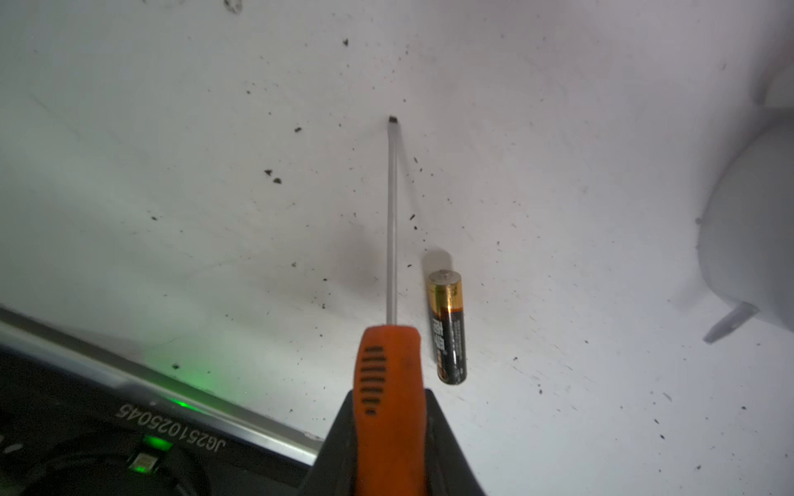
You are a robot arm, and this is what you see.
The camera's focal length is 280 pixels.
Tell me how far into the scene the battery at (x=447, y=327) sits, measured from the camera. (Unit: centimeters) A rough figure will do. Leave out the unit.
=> 12
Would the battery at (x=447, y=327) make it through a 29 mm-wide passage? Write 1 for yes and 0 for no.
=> 1
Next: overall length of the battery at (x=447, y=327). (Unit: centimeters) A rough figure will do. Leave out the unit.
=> 5
